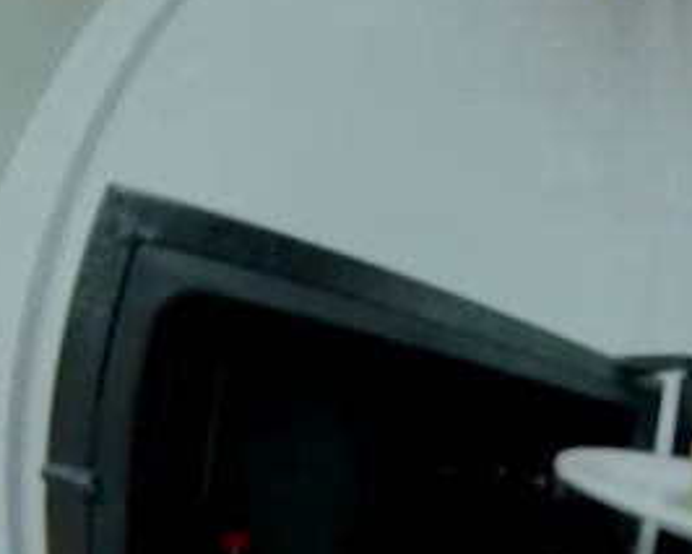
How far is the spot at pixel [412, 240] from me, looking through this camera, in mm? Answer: 610 mm
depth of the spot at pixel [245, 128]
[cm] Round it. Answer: 60 cm
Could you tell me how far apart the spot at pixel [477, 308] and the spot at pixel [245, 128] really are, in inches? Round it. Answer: 20 in
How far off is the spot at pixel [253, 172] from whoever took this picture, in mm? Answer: 589 mm
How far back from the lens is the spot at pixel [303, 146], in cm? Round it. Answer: 61 cm
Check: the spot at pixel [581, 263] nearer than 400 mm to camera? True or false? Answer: False
